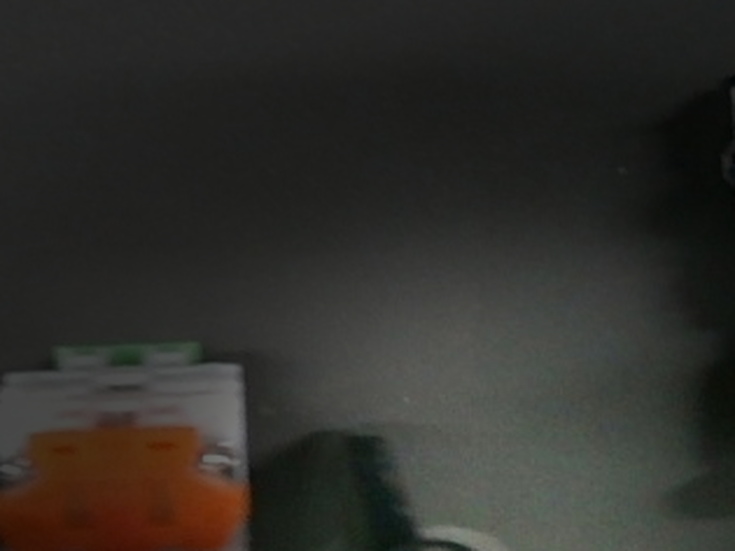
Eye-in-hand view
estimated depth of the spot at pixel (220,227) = 146 mm
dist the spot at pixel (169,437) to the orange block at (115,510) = 12 mm
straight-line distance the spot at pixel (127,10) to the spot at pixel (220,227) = 38 mm
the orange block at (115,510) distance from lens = 123 mm
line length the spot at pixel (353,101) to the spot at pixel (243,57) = 19 mm
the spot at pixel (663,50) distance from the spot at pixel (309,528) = 102 mm
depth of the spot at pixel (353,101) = 142 mm
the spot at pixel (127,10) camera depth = 131 mm
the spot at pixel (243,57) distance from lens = 137 mm
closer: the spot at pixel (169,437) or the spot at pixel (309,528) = the spot at pixel (169,437)
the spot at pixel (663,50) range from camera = 149 mm
